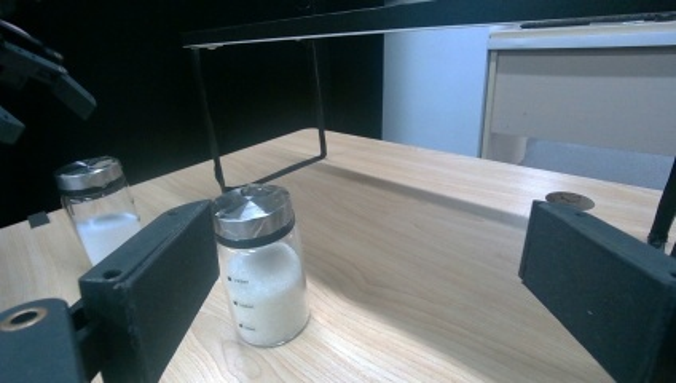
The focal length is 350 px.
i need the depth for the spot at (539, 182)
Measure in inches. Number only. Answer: 23.8
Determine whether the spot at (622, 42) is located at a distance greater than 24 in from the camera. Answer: yes
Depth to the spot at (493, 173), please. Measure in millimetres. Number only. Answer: 657
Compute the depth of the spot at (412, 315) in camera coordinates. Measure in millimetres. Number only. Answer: 338
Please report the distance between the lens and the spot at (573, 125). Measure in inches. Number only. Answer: 59.9
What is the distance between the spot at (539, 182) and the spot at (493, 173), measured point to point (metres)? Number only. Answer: 0.081
